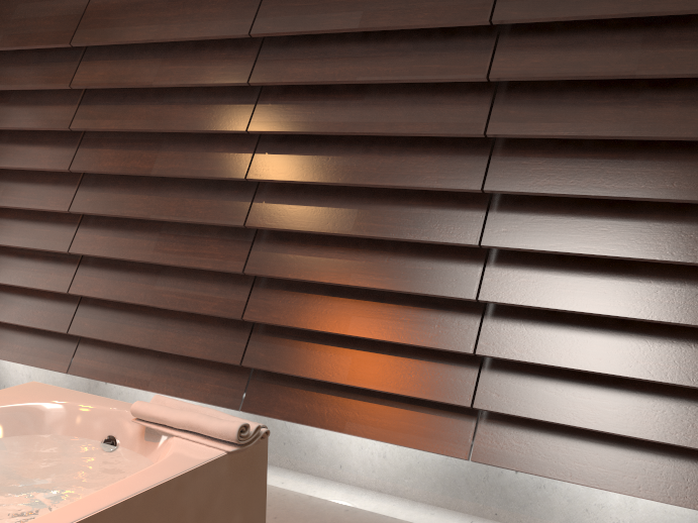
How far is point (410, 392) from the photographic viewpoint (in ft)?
10.8

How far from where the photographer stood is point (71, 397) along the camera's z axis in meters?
2.65

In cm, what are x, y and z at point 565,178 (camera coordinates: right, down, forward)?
(71, -27, 299)

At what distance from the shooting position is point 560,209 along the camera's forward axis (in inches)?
120

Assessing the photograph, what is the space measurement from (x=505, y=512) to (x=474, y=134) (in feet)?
4.53

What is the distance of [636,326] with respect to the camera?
117 inches

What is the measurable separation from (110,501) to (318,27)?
2.04 m

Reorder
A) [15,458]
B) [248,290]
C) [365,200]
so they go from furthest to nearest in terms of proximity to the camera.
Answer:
[248,290], [365,200], [15,458]

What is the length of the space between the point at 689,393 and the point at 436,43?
1.44 metres

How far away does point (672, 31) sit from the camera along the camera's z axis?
2845mm

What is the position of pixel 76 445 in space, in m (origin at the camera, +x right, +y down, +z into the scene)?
(-0.77, 0.52, 2.49)

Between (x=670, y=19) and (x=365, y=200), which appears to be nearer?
(x=670, y=19)

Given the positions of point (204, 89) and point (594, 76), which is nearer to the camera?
point (594, 76)

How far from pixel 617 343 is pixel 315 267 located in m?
1.13

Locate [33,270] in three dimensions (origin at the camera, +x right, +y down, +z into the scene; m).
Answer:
(-1.52, 0.04, 4.22)

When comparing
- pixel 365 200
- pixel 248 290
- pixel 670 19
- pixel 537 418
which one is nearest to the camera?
pixel 670 19

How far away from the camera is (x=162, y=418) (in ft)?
7.79

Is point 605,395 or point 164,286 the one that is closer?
point 605,395

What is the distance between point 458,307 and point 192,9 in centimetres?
166

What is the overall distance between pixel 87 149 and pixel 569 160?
2.17 meters

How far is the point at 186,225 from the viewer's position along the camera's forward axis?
151 inches

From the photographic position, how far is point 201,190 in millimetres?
3748

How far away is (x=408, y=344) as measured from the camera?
329 cm
